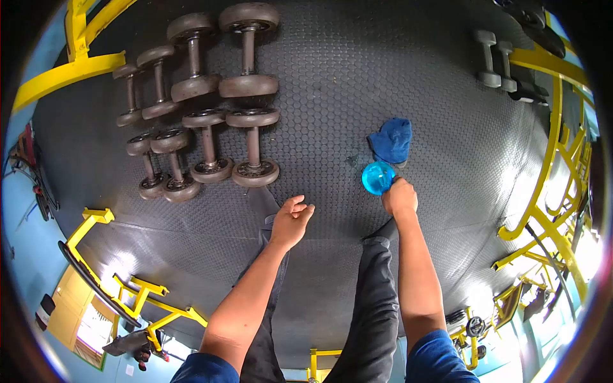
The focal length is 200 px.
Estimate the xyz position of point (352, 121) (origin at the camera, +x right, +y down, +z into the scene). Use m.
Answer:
(0.140, -0.191, 0.552)

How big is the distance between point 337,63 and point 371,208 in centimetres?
51.6

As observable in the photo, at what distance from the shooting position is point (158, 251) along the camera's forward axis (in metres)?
0.924

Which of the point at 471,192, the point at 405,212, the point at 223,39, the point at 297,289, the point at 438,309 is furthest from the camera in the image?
the point at 297,289

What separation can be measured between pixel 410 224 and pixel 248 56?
1.714 feet

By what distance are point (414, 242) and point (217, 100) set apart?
652mm

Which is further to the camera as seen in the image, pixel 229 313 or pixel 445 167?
pixel 445 167

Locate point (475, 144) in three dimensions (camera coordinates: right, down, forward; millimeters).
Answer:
(691, -168, 564)

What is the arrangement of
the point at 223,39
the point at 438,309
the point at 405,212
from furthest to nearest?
the point at 223,39 > the point at 405,212 > the point at 438,309

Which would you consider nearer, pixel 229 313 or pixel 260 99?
pixel 229 313

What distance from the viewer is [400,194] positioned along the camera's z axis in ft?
1.230

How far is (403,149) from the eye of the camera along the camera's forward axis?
54.2 centimetres

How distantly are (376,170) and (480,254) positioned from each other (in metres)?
1.357

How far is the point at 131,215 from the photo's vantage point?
0.784 m

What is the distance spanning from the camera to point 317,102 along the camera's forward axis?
1.725 feet

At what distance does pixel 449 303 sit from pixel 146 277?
10.353 ft

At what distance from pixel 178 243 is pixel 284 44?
1.015m

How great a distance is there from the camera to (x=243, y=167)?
1.801 ft

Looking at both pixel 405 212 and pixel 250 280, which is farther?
pixel 405 212

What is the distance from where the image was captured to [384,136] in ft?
1.798

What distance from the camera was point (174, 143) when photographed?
1.542ft

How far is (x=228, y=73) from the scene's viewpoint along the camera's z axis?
475mm

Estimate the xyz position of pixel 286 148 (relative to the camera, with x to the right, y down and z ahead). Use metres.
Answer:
(-0.057, -0.116, 0.599)
